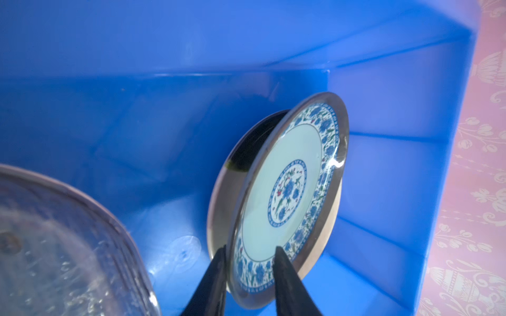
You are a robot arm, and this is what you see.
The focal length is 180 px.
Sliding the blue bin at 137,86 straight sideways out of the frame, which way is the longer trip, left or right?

right

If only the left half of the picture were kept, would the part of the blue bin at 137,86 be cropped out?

no

